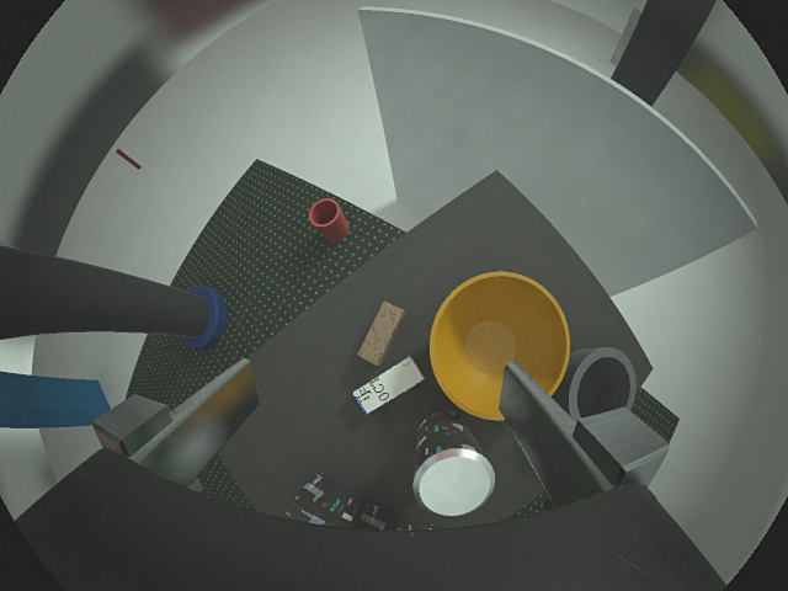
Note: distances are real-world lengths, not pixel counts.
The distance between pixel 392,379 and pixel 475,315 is 10.9 cm.
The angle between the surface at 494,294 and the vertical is 35 degrees.
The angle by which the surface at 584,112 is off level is 90 degrees.
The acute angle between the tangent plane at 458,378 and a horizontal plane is 52 degrees.
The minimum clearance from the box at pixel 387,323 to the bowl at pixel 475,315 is 3.9 cm.
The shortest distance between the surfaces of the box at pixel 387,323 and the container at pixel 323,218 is 10.1 cm.
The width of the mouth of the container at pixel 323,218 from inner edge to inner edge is 3.1 cm.
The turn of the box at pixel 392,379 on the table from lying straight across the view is 33 degrees.
